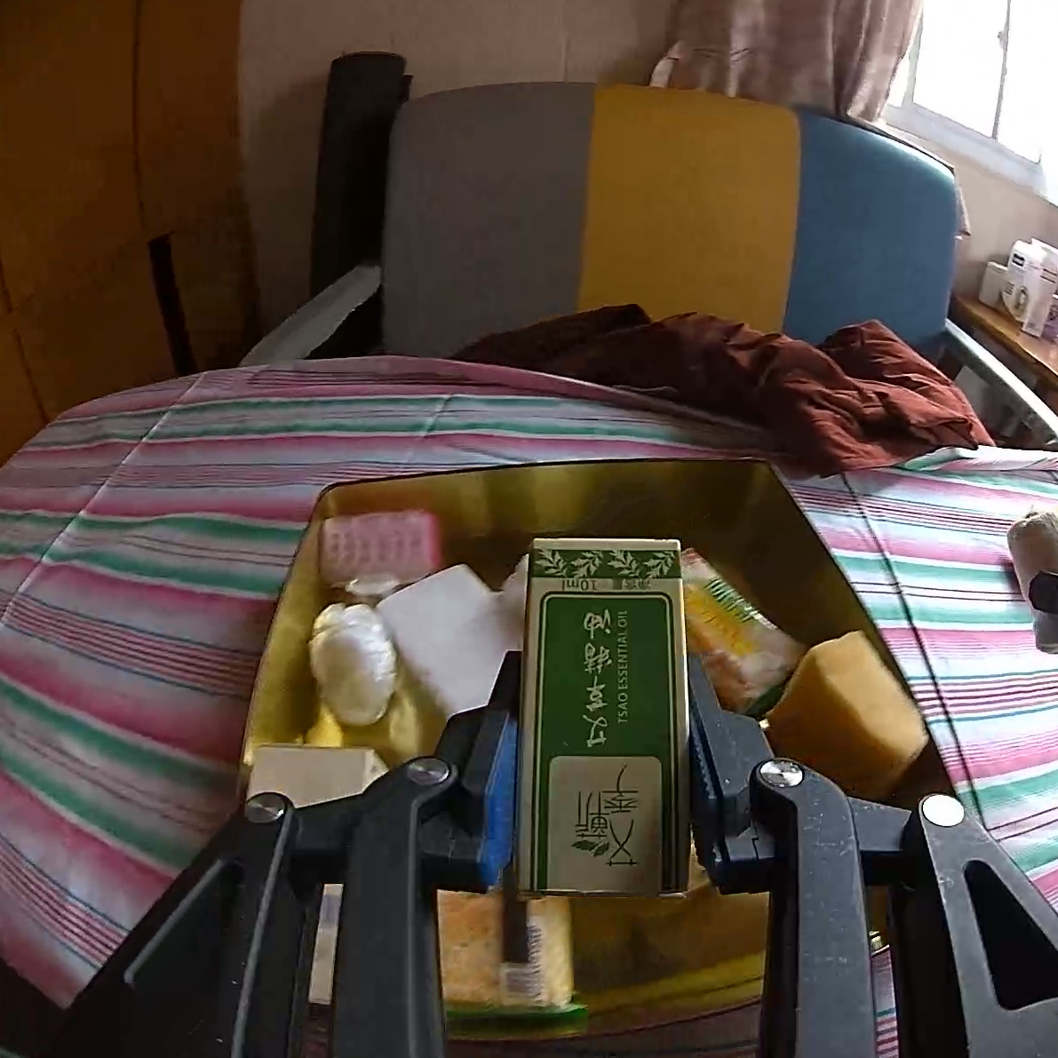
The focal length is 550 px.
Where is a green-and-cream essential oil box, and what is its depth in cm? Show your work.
Position in the image: (602, 729)
Opposite edges: (519, 716), (689, 719)
Apparent span = √((689 - 519)² + (719 - 716)²) = 170 px
Physical span ≈ 3.1 cm
Distance = focal length × physical span / apparent span = 550 × 3.1 / 170 = 10.0 cm
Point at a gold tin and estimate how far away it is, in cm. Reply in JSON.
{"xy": [513, 485], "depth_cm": 32.2}
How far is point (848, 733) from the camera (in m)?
0.192
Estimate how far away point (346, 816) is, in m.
0.071
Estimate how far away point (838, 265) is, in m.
0.872
